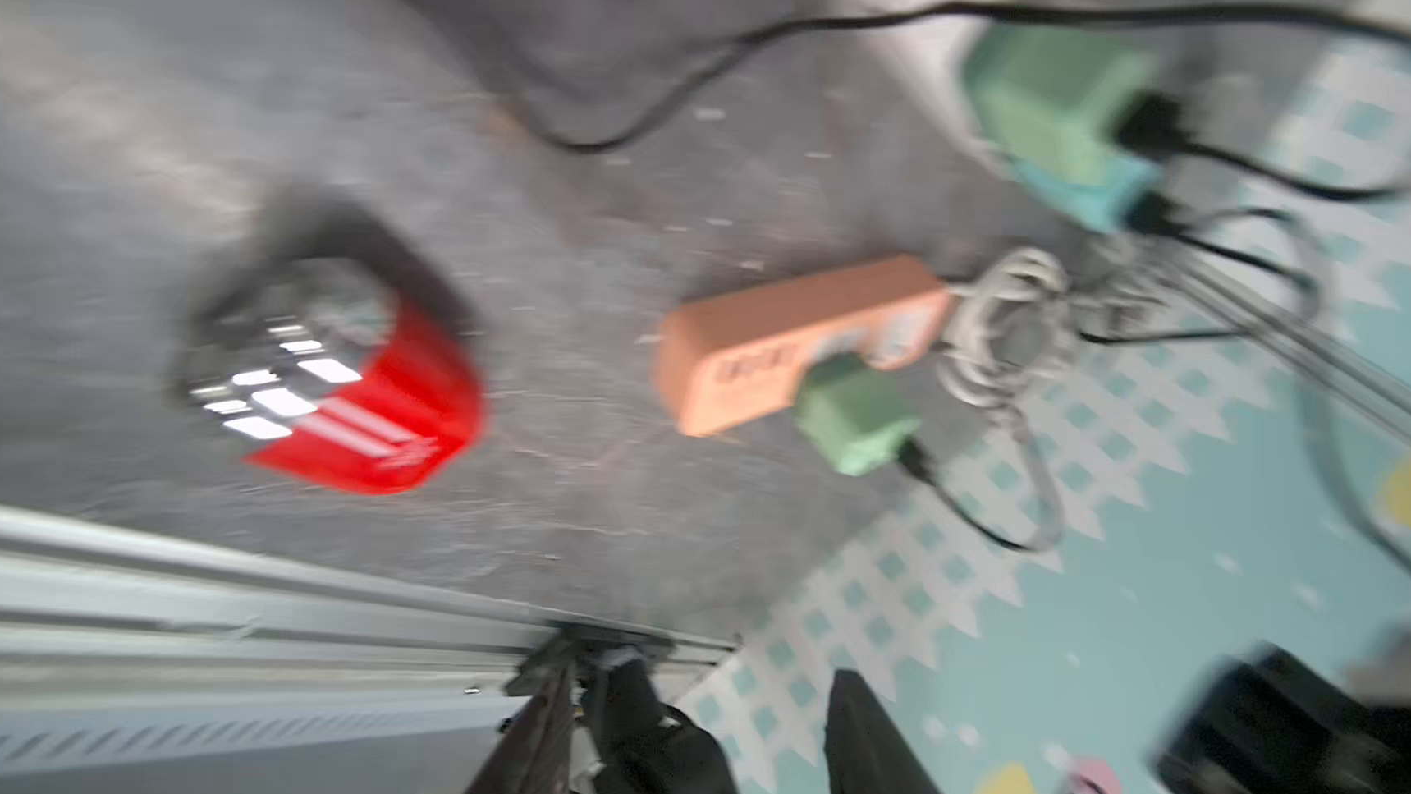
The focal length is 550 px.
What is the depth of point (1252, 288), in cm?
65.7
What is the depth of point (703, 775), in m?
0.40
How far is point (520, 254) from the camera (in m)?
0.18
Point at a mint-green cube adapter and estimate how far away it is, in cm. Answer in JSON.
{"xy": [858, 420], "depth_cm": 24.1}
